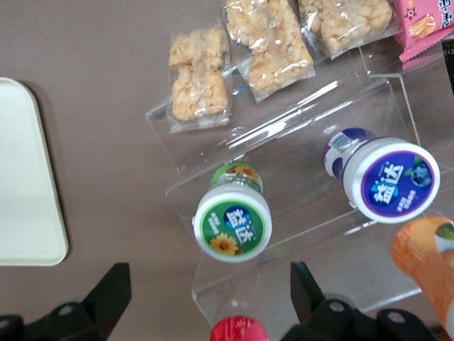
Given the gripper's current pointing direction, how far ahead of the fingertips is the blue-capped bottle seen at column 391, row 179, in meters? Approximately 0.024 m
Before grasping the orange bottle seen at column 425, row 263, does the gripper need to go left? No
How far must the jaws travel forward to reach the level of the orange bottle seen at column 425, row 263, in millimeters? Approximately 14 mm
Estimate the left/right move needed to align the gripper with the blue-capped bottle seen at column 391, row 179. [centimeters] Right 11.2 cm
